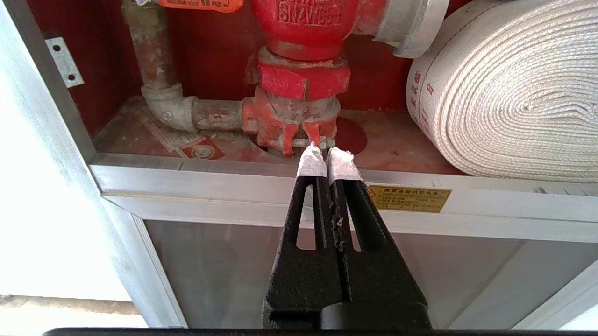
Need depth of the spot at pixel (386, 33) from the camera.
25.7 centimetres
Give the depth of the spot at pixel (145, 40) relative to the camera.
28.3 centimetres
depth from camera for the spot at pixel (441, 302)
45.9 centimetres
